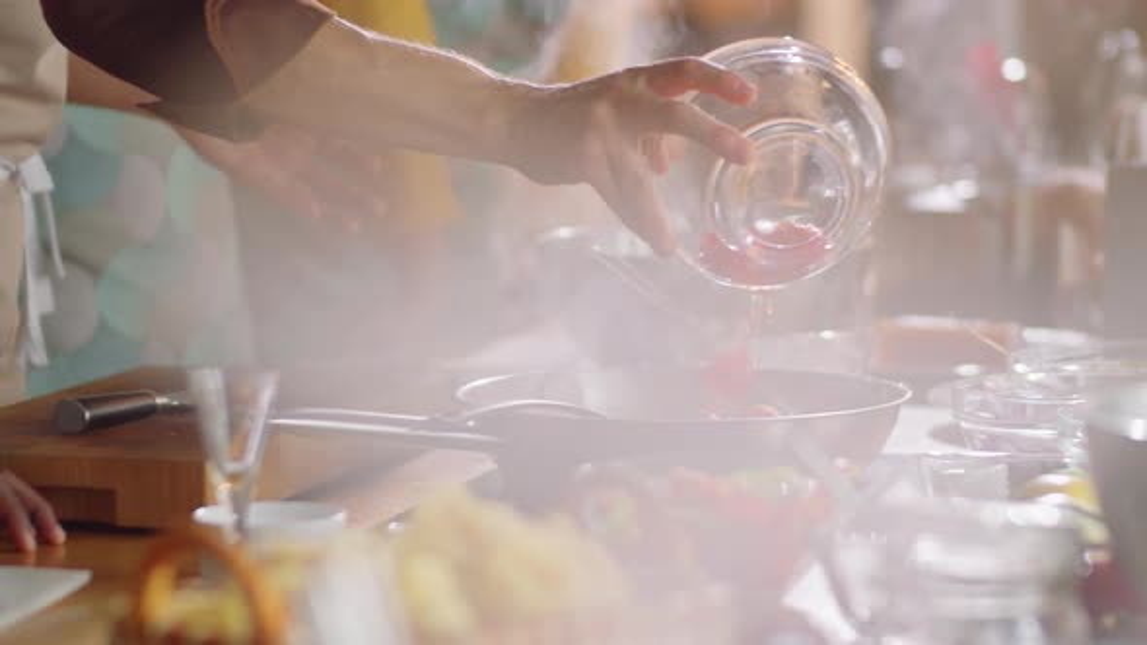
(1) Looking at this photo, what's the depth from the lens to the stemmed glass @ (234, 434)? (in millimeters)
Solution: 1266 mm
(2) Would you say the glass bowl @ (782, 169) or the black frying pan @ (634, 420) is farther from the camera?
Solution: The glass bowl
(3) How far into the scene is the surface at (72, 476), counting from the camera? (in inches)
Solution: 59 in
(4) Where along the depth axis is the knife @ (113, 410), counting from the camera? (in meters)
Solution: 1.57 m
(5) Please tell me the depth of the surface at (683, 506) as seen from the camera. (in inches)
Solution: 44 in
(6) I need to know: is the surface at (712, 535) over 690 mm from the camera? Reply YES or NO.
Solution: YES
